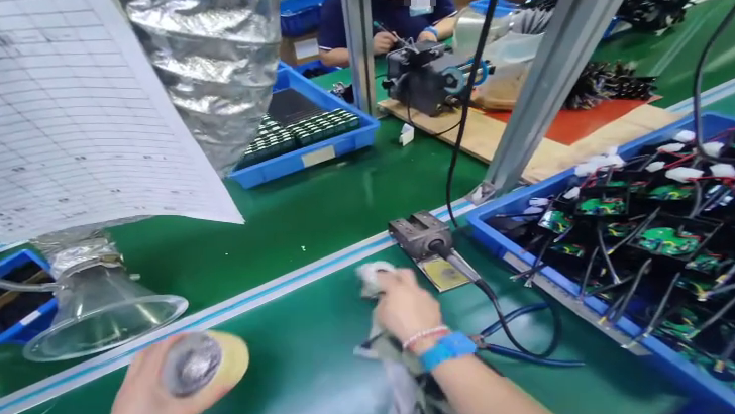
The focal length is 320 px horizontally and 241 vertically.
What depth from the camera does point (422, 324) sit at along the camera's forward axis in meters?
0.371

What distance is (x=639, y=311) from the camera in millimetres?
422

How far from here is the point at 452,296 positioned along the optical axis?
47.6 cm

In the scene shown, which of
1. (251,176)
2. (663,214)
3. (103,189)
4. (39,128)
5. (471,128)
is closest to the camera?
(39,128)

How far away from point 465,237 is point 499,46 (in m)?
0.612

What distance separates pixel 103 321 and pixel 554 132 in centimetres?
99.0

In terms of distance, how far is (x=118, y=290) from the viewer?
1.299 ft

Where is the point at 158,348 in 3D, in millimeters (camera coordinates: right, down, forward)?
(-216, 193, 289)

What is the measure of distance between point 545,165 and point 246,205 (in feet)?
2.077

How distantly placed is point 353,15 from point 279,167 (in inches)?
15.78

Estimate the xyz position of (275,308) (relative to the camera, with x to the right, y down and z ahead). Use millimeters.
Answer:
(-152, 219, 485)

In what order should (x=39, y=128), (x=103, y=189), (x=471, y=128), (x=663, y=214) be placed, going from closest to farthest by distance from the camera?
(x=39, y=128) < (x=103, y=189) < (x=663, y=214) < (x=471, y=128)

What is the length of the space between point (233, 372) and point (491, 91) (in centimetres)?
89.9

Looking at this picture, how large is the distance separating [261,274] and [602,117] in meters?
0.913

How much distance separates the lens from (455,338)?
321 millimetres

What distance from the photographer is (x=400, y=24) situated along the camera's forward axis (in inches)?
46.48

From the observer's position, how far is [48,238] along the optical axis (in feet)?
1.269

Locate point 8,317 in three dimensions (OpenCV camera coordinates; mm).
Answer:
(-617, 251, 459)

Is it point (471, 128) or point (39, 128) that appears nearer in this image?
point (39, 128)

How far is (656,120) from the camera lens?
2.494ft

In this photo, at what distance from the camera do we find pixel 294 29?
2.448m
